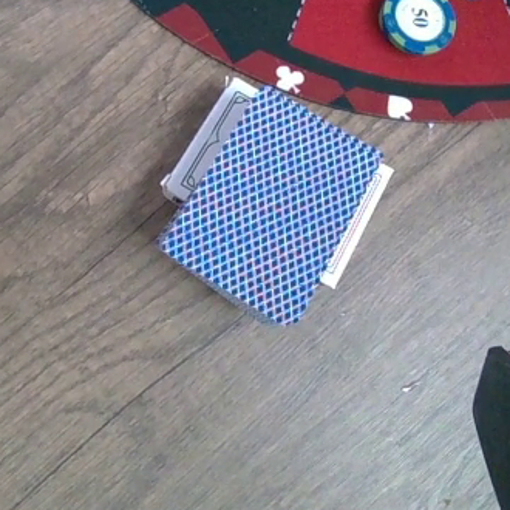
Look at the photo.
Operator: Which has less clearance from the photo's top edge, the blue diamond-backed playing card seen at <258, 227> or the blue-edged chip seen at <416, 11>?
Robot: the blue-edged chip
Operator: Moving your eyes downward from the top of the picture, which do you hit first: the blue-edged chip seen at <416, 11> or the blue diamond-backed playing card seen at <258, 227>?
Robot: the blue-edged chip
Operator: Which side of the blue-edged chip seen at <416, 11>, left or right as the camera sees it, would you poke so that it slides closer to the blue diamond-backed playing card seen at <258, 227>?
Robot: right
